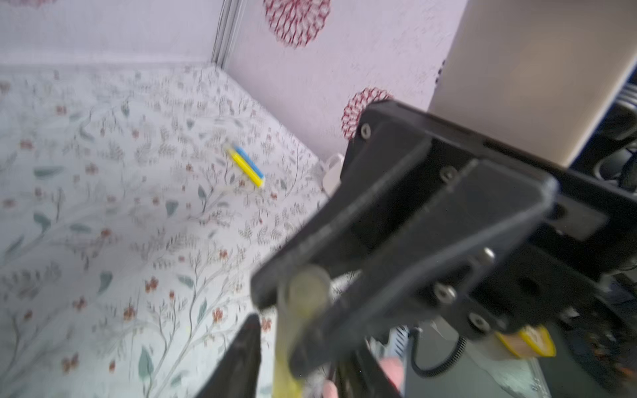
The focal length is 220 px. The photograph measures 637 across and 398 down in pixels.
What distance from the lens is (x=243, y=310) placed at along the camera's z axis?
12.69 inches

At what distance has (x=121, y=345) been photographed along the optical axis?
243 millimetres

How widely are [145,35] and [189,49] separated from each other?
128 millimetres

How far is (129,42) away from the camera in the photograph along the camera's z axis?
51.7 centimetres

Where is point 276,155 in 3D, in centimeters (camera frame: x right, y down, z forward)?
(-6.8, -10.0, 57.2)

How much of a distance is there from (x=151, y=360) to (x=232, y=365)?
26.2 centimetres

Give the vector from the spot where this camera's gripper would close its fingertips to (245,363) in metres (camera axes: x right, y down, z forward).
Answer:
(-0.019, -0.001, -0.024)

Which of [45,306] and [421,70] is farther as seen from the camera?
[421,70]

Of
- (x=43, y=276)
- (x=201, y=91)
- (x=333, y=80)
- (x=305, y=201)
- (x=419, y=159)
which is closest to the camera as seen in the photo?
(x=419, y=159)

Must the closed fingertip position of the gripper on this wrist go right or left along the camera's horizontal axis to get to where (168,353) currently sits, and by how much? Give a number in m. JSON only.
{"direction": "left", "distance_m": 0.156}

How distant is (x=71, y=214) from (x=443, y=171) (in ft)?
1.350

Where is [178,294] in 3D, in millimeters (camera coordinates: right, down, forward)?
(-165, 121, 297)

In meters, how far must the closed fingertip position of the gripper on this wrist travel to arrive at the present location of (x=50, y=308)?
0.305

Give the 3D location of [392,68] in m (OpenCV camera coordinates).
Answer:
(0.234, -0.317, 0.584)

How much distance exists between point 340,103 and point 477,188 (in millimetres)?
672

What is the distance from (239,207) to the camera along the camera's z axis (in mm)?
425

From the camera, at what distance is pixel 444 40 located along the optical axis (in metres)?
0.518

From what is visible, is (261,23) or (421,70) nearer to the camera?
(421,70)

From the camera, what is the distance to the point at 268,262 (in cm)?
8.3

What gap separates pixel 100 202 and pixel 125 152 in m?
0.102

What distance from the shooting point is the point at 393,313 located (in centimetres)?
7.9

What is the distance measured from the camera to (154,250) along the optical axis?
12.32 inches

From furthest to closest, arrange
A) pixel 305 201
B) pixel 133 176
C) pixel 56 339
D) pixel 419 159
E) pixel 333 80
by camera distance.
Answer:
pixel 333 80 > pixel 305 201 > pixel 133 176 > pixel 56 339 > pixel 419 159

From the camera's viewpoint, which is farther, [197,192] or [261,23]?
[261,23]

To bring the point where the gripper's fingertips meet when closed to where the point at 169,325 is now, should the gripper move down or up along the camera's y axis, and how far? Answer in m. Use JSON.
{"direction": "down", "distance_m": 0.097}

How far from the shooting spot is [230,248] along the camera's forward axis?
1.207 feet

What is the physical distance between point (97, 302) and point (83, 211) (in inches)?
4.79
